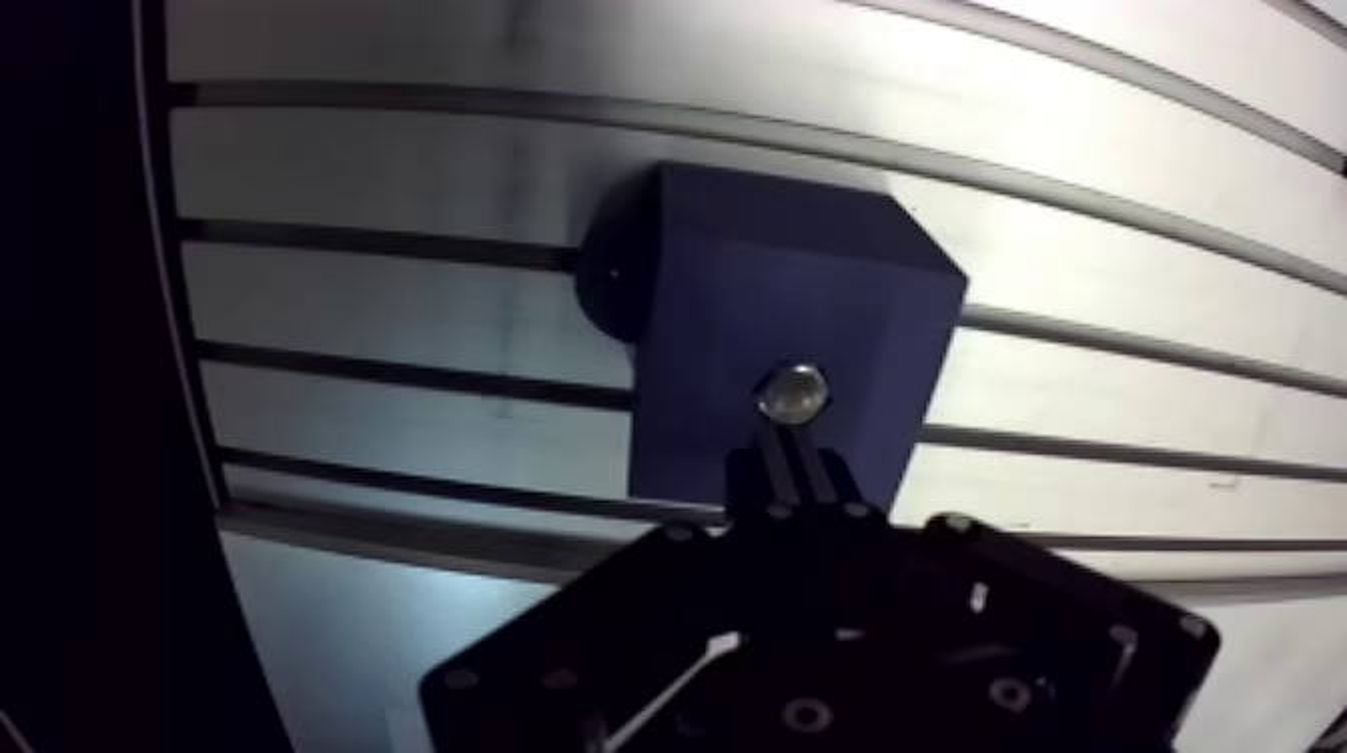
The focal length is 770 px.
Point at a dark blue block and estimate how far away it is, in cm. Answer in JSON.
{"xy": [806, 275], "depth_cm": 17.3}
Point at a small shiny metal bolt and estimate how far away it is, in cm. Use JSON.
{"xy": [792, 391], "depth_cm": 18.6}
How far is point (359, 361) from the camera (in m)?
0.272
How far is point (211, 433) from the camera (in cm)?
28.6
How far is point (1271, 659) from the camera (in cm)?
35.0
